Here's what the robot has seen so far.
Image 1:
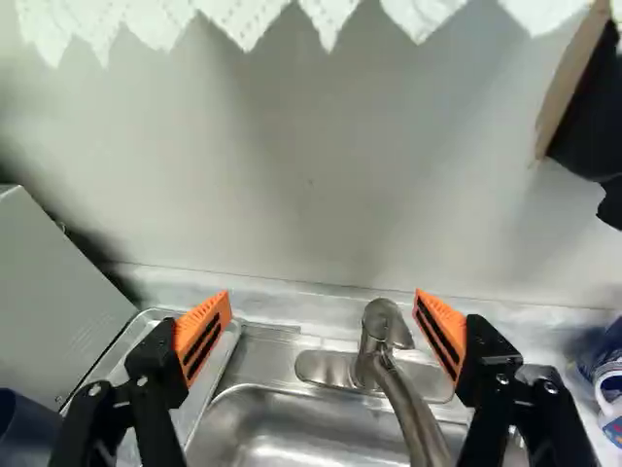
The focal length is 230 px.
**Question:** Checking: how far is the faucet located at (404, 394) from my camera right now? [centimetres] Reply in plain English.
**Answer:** The camera is 21.3 centimeters from the faucet located at (404, 394).

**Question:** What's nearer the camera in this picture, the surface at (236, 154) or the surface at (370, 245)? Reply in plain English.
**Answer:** the surface at (236, 154)

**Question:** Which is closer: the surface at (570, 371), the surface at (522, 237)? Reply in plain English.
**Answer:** It looks like the surface at (522, 237) is nearer.

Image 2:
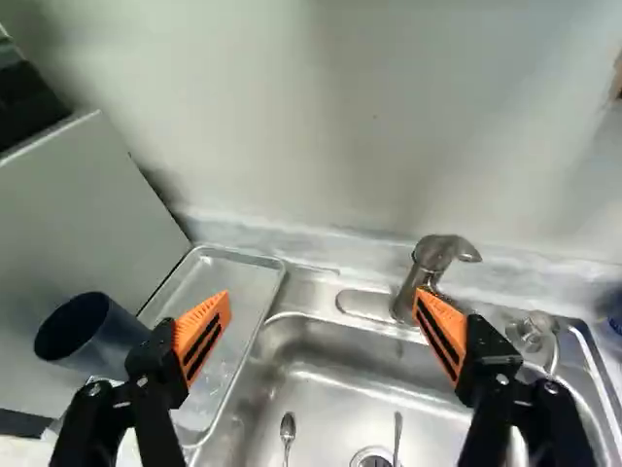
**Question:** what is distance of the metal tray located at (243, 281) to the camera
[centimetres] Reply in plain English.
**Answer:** The depth is 49.3 centimeters.

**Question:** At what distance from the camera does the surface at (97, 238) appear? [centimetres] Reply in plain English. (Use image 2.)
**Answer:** Roughly 33.9 centimeters.

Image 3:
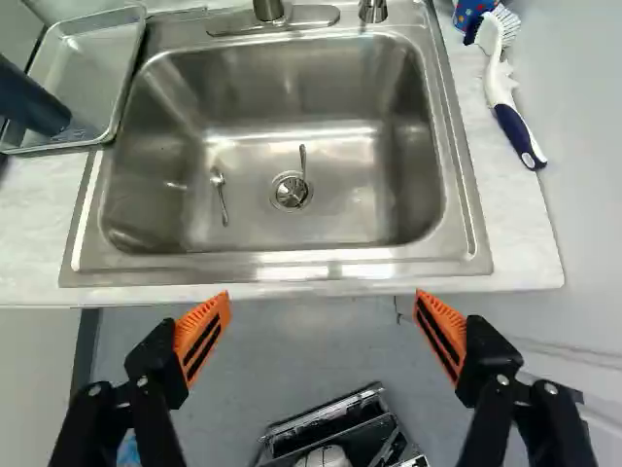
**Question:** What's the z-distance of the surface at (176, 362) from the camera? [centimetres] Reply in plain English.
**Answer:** Close to 11.5 centimeters.

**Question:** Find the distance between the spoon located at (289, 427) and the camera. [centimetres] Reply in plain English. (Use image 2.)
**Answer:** Maybe 48.1 centimeters.

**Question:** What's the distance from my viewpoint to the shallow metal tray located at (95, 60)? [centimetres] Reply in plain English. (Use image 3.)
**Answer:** 43.2 centimeters, roughly.

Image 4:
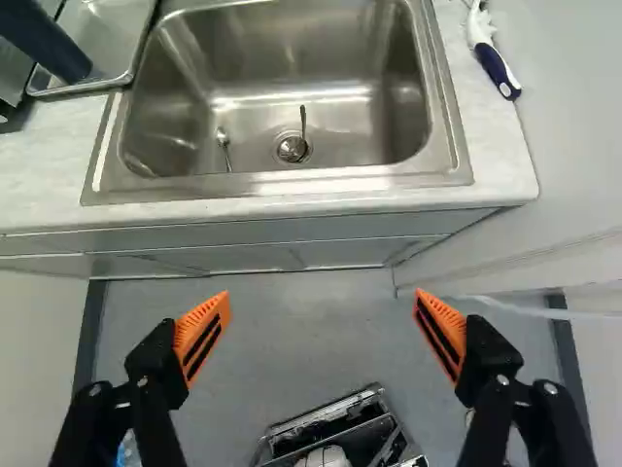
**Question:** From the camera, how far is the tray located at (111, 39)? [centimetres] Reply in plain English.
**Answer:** Its depth is about 46.3 centimeters.

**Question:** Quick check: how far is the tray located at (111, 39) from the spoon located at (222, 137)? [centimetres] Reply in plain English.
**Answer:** Somewhere around 27.4 centimeters.

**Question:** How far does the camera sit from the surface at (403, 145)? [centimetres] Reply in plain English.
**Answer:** Roughly 47.5 centimeters.

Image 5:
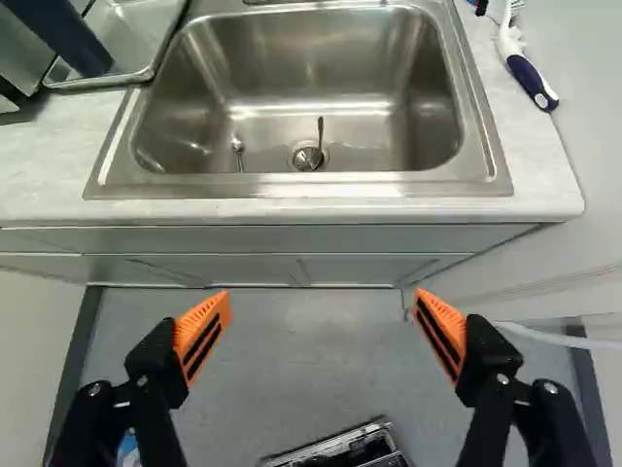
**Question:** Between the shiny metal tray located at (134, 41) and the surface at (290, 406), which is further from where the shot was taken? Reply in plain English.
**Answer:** Probably the surface at (290, 406).

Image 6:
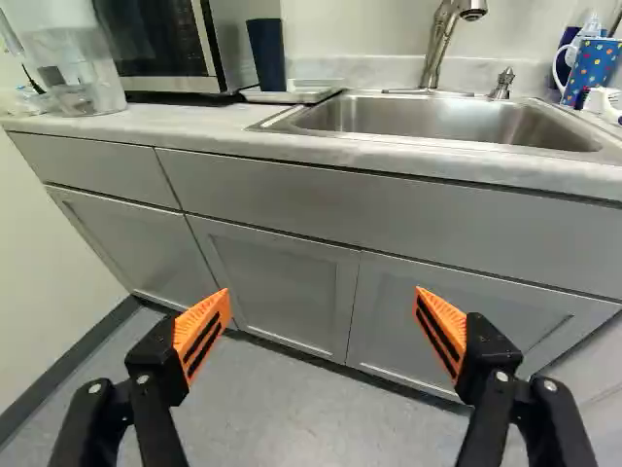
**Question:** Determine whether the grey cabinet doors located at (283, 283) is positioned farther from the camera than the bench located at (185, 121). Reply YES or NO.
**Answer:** YES

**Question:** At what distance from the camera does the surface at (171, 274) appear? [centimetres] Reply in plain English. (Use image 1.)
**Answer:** I'd estimate 46.7 centimeters.

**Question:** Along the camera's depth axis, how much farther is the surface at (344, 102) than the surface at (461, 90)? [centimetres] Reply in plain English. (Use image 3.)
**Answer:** 18.7 centimeters, approximately.

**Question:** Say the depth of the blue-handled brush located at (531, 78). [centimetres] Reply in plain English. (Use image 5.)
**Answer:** About 34.1 centimeters from the camera.

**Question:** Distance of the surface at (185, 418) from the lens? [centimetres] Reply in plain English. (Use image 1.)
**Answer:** It's about 35.5 centimeters away.

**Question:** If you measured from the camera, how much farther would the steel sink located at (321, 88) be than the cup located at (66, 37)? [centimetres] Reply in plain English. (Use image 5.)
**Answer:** Estimated 24.1 centimeters.

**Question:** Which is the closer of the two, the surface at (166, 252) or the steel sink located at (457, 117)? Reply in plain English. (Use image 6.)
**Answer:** The steel sink located at (457, 117) is closest.

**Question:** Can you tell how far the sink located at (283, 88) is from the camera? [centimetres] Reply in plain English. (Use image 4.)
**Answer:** Roughly 62.7 centimeters from the viewpoint.

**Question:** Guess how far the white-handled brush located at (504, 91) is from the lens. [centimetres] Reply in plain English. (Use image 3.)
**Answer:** That's 33.7 centimeters.

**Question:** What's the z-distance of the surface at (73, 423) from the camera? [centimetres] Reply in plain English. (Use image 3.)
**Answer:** Depth: 8.5 centimeters.

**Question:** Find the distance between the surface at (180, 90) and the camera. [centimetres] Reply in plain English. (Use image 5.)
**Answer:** 48.5 centimeters, roughly.

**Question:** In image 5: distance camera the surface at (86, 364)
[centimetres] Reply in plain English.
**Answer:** Its depth is about 101.4 centimeters.

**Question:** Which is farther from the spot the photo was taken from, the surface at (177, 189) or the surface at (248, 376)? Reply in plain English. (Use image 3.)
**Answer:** That's the surface at (248, 376).

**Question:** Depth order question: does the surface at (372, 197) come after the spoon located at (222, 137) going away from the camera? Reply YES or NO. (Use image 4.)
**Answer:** NO

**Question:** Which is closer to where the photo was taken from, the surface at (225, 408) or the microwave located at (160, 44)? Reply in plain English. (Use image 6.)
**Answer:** The microwave located at (160, 44) is the nearer one.

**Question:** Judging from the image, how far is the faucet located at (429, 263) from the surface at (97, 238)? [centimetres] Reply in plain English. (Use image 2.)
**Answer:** My estimate is 47.1 centimeters.

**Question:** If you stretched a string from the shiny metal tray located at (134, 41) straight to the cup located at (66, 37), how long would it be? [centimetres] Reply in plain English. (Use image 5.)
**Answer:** Somewhere around 13.3 centimeters.

